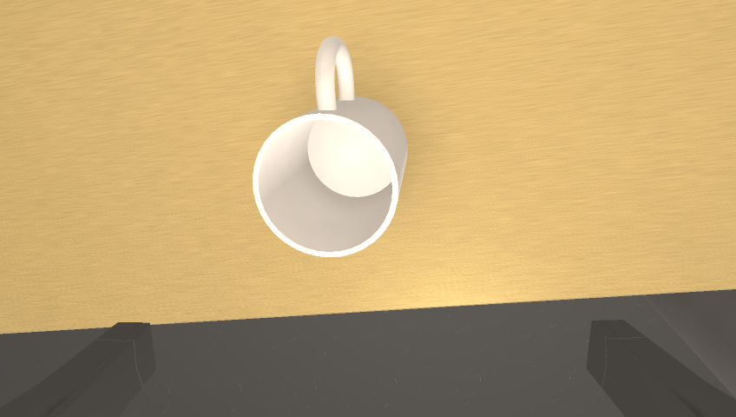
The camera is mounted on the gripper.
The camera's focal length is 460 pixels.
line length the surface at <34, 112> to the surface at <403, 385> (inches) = 49.5
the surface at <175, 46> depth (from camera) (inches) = 12.8
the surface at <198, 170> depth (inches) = 13.8
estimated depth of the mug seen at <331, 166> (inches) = 13.1
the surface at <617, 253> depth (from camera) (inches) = 13.0
